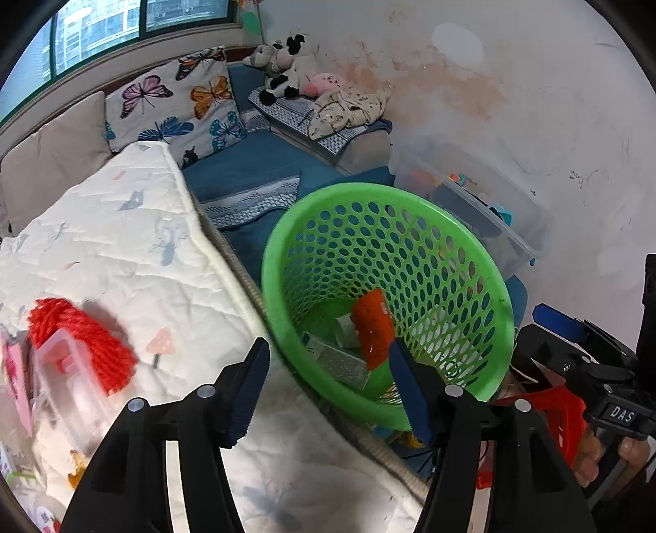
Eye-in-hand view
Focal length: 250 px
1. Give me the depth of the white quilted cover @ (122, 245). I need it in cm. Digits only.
20.3
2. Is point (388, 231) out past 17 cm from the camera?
yes
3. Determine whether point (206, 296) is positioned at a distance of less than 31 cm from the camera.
yes
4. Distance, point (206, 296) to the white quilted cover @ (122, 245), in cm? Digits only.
13.1
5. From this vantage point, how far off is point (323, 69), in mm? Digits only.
843
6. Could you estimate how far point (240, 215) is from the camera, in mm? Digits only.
669
